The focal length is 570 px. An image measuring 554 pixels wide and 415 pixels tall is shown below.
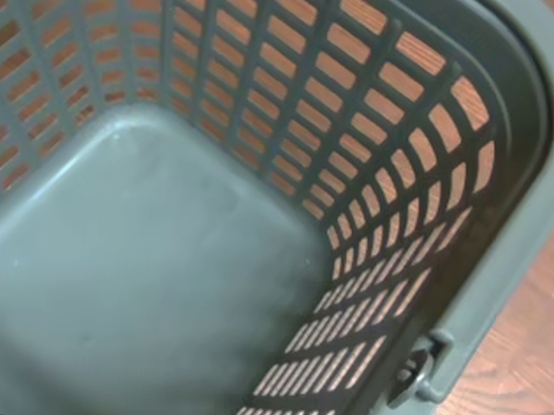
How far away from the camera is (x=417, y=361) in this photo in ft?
0.59

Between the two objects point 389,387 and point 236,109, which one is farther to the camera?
point 236,109

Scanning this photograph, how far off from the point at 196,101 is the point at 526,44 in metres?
0.27

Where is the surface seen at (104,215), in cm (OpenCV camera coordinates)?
(-13.4, 0.6, 44.4)

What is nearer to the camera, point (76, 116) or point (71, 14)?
point (71, 14)

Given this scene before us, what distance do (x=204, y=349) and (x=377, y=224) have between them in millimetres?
157

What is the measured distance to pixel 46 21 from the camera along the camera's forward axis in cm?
34.5

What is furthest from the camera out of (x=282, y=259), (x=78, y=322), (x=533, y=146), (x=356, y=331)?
(x=282, y=259)

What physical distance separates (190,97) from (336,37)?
0.14m

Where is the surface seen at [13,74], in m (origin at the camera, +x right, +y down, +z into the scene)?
(-0.160, -0.080, 0.349)

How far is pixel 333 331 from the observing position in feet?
1.07

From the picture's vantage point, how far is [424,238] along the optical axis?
0.962 feet

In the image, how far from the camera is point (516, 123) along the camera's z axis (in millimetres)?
245

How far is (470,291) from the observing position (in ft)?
0.62

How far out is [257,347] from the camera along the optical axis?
42.4cm

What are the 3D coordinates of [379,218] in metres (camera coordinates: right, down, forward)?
(0.068, 0.008, 0.381)

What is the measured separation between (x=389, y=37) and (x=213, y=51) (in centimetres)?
14.3

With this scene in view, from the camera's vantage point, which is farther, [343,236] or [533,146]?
[343,236]

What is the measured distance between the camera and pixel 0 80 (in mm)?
342

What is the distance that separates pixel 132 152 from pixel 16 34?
5.89 inches

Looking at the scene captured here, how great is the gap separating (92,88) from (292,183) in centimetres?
16.7

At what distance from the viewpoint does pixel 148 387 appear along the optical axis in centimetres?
40.5

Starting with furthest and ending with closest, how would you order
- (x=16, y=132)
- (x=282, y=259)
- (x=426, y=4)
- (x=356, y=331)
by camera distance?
(x=282, y=259) > (x=16, y=132) > (x=356, y=331) > (x=426, y=4)
